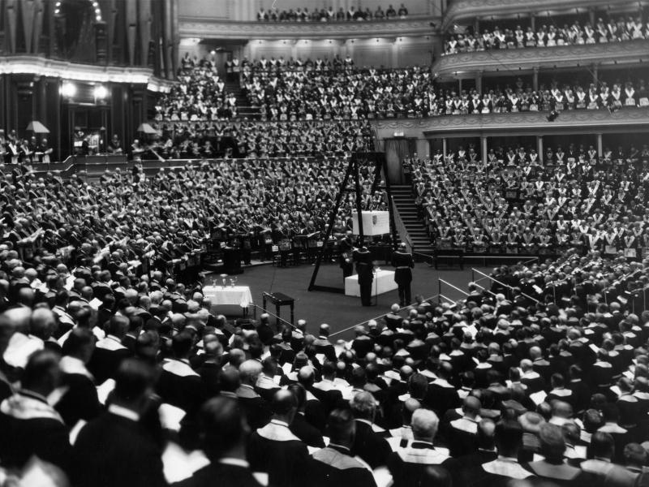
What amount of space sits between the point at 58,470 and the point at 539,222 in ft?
82.4

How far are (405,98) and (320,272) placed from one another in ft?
60.0

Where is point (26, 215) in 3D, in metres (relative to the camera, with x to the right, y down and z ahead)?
(-7.33, -0.69, 15.50)

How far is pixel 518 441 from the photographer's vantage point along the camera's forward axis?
460 centimetres

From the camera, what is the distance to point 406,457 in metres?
4.62

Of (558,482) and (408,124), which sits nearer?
(558,482)

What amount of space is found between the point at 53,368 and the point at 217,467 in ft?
3.92

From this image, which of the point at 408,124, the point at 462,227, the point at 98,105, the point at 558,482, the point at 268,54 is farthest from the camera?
the point at 268,54

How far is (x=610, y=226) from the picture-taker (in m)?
25.8

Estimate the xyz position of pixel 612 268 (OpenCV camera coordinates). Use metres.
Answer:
(7.56, 0.65, 16.51)

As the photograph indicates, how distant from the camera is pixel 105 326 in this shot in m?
7.21

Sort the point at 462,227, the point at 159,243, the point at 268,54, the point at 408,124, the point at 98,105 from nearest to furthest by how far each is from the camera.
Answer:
the point at 159,243 → the point at 462,227 → the point at 98,105 → the point at 408,124 → the point at 268,54

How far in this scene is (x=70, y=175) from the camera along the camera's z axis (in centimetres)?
2542

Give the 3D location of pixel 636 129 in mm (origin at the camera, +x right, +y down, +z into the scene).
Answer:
(16836, -6152, 33978)

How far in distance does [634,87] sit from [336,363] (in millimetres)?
34963

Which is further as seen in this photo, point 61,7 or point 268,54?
point 268,54

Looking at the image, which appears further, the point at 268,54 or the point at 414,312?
the point at 268,54

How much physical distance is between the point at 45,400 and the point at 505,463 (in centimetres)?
313

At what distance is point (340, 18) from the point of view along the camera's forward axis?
4522 centimetres

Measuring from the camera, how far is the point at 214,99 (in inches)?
1489

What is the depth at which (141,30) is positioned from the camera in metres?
32.8

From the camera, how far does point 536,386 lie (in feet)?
25.0

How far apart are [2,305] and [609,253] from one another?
78.2 feet
